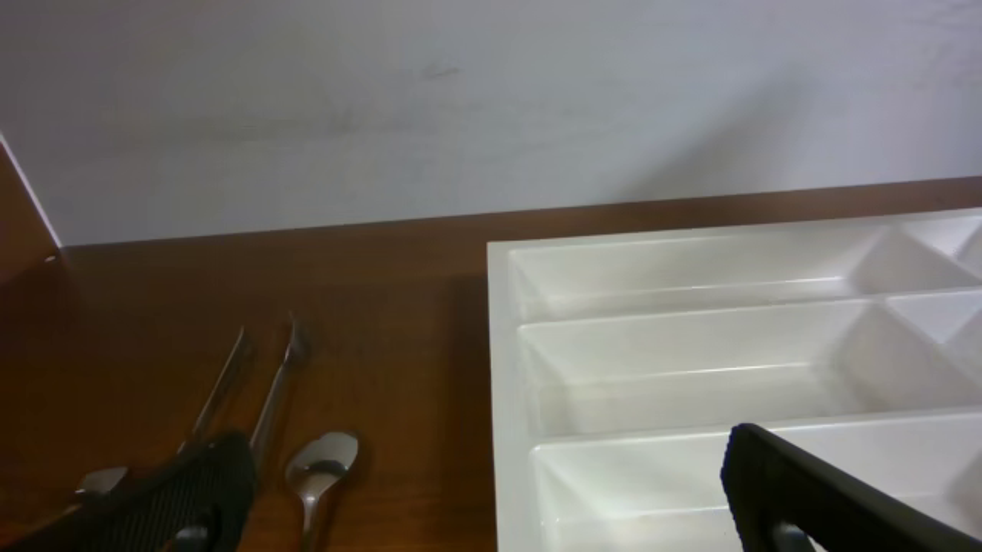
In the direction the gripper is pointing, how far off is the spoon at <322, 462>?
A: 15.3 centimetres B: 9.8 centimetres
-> A
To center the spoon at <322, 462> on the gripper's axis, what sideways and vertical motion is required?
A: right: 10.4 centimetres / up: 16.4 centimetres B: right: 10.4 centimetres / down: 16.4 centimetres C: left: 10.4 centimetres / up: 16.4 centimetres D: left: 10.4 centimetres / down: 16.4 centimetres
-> D
